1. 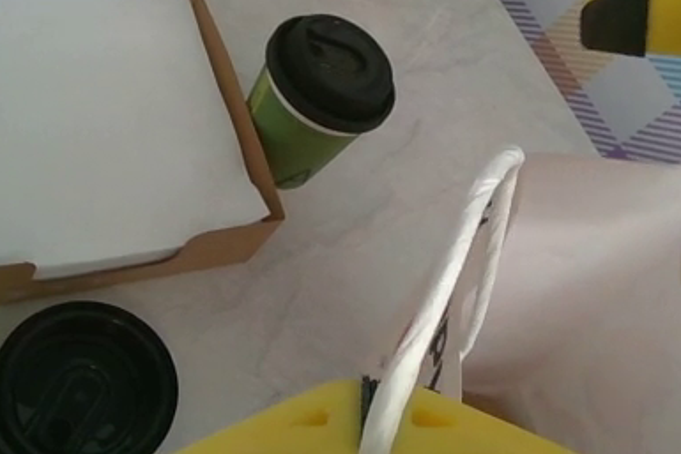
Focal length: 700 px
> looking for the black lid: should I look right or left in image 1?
left
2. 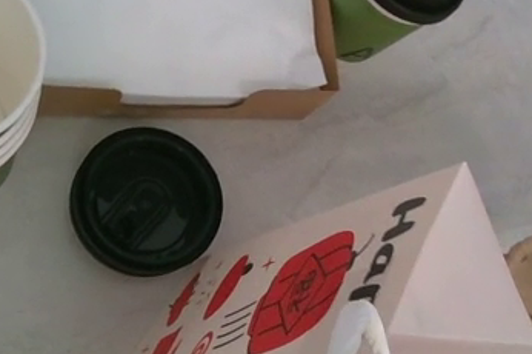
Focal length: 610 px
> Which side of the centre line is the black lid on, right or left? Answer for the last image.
left
